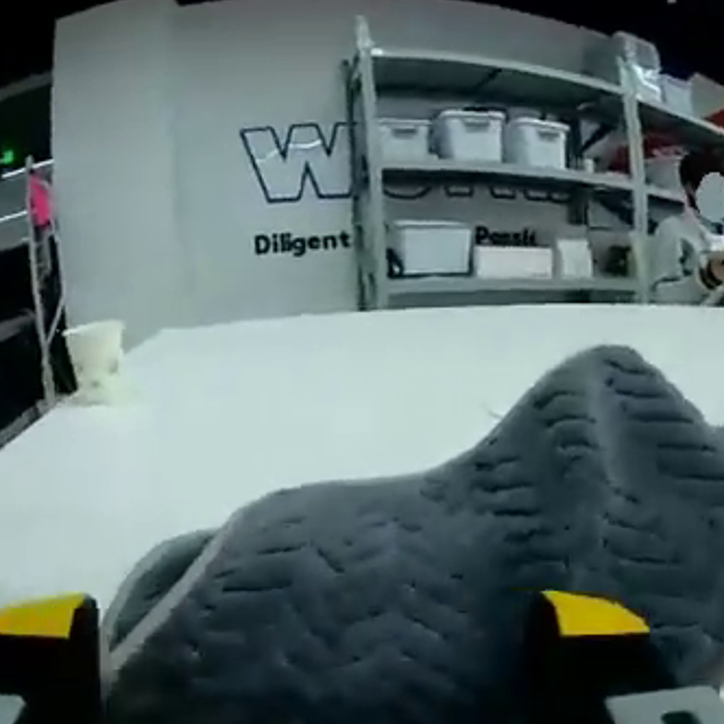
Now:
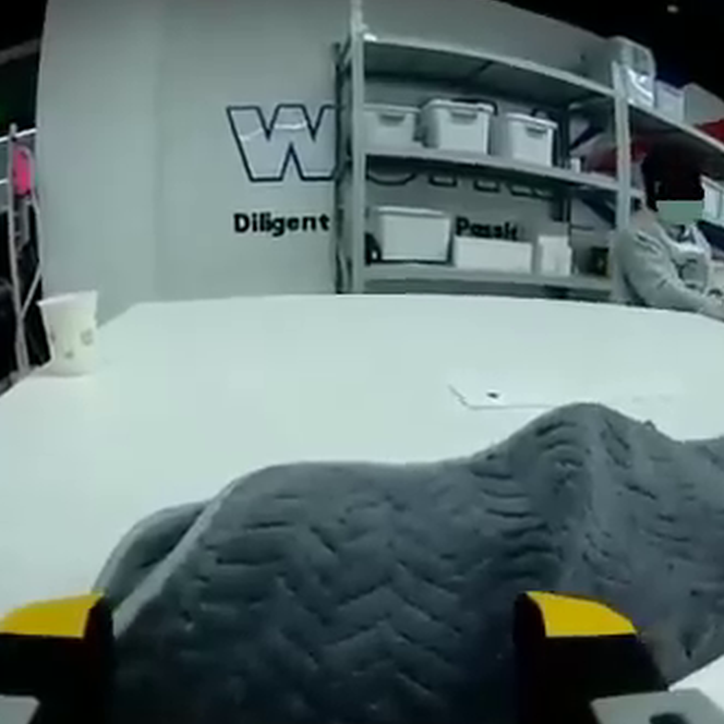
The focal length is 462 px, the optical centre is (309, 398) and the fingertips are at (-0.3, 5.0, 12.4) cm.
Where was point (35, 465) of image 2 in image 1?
[64, 495]
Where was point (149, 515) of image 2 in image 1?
[158, 545]
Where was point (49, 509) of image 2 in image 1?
[77, 538]
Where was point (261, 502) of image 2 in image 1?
[269, 529]
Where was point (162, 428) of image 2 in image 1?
[190, 454]
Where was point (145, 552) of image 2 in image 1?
[152, 583]
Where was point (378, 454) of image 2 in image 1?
[389, 470]
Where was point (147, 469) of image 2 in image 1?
[174, 496]
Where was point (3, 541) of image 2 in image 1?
[31, 571]
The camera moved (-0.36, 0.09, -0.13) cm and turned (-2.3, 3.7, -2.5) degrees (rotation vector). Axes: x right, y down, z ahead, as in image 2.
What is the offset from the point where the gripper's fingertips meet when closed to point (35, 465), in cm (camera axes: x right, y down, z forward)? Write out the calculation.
In image 1: (64, 495)
Lens distortion: too large to triangulate
Estimated depth ~ 28.0 cm
Right of the camera ~ -19.2 cm
Down from the camera ~ 4.7 cm
Offset = (right, down, depth) - fingertips = (-19.2, 4.7, 28.0) - (-0.3, 5.0, 12.4) = (-18.9, -0.3, 15.6) cm
Between the fingers? no
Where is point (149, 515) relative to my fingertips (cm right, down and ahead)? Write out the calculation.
In image 1: (158, 545)
Lens distortion: too large to triangulate
Estimated depth ~ 23.3 cm
Right of the camera ~ -8.7 cm
Down from the camera ~ 6.3 cm
Offset = (right, down, depth) - fingertips = (-8.7, 6.3, 23.3) - (-0.3, 5.0, 12.4) = (-8.4, 1.3, 10.9) cm
Between the fingers? no
